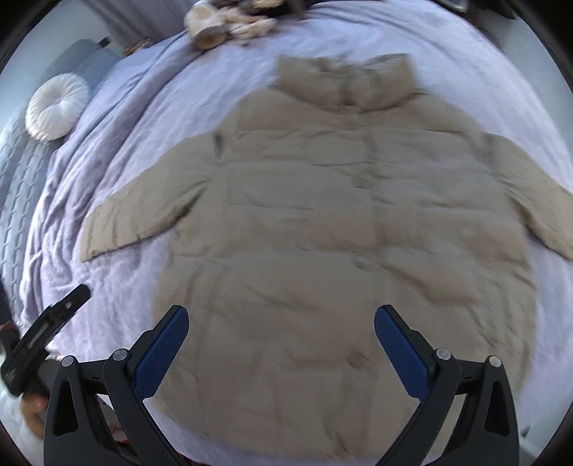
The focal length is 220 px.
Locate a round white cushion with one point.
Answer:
[57,107]

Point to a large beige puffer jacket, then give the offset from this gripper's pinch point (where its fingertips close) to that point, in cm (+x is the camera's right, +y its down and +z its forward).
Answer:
(343, 233), offset (6.8, -4.7, 10.9)

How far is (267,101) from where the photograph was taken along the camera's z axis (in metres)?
0.289

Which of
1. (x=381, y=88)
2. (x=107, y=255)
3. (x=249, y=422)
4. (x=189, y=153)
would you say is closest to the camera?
(x=249, y=422)

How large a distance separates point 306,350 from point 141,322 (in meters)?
0.290

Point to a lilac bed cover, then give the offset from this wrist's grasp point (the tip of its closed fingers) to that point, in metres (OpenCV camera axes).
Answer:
[118,136], offset (-0.466, -0.342, 0.314)

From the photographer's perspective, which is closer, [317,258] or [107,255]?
[317,258]

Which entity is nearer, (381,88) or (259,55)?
(381,88)

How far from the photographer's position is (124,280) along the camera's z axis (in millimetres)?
348

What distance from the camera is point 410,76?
231 mm

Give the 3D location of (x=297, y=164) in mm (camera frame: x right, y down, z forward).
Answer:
(20, -97, 258)

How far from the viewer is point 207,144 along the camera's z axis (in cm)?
30.8

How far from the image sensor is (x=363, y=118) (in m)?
0.269

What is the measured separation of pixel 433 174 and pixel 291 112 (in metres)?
0.218

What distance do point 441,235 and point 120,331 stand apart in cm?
54.4

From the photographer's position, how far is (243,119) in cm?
29.1

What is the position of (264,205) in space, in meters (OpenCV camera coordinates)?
(-0.020, -0.045, 0.265)

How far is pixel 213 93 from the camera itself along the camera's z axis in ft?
1.334

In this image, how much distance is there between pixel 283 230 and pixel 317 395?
0.193 meters

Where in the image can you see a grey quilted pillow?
[21, 186]

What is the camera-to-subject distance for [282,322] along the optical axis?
222mm
